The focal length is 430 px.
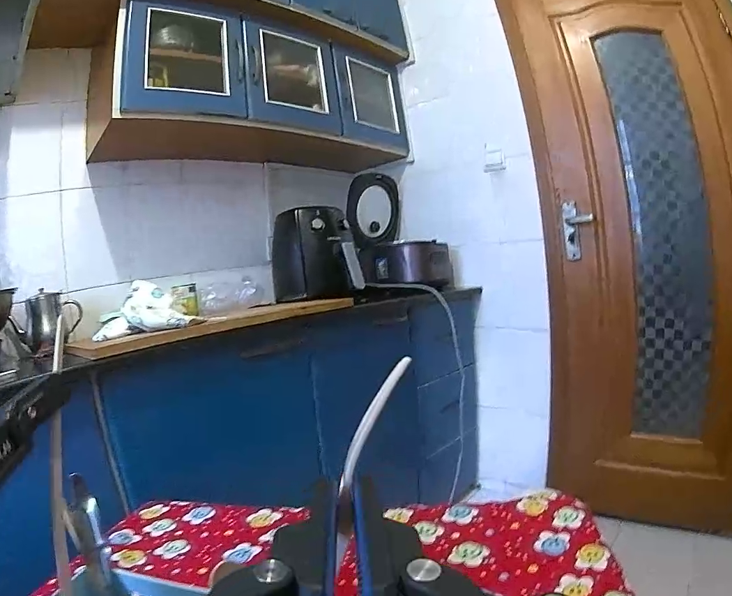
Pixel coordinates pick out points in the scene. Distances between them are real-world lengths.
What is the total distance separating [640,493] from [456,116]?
1451 millimetres

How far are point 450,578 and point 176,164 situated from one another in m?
1.40

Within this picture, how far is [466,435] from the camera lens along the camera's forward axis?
146.7 centimetres

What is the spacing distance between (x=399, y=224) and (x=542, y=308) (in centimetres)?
65.3

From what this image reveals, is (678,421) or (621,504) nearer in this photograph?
(678,421)

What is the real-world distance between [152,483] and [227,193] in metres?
1.00

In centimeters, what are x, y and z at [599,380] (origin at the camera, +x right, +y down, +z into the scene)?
(74.7, 23.0, 119.6)

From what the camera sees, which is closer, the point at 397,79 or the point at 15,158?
the point at 15,158

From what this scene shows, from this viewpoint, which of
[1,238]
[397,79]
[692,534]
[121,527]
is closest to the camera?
[121,527]

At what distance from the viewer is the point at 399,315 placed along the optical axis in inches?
46.65

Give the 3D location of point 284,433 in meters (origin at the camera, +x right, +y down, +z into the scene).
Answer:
(-0.175, 0.290, 0.875)

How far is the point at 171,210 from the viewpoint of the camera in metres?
1.22

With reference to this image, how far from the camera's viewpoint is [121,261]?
1091 millimetres

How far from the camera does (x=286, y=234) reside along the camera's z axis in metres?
1.26

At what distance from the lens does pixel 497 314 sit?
1467 mm

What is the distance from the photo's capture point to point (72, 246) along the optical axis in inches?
38.61

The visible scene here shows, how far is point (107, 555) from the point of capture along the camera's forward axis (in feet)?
0.65
